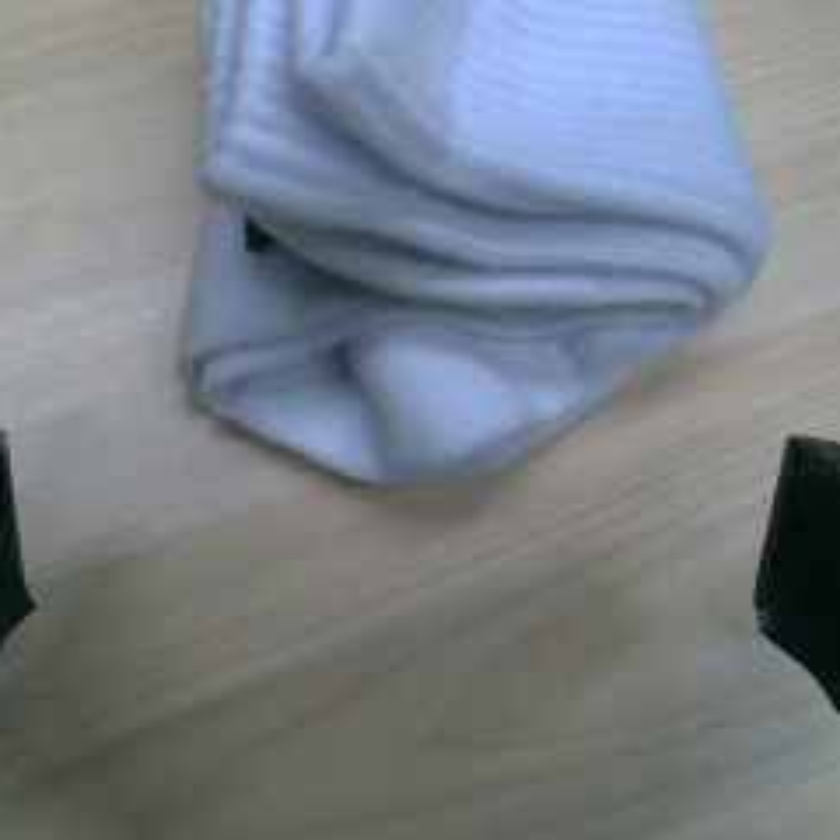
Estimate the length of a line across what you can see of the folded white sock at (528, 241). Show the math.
Real size ≈ 7.5 cm
Endpoints: (201, 241), (768, 241)
Size in the image = 768 - 201 = 567 px
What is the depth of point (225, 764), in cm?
10.3
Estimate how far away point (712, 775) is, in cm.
10.5
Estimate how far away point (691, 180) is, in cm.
9.2
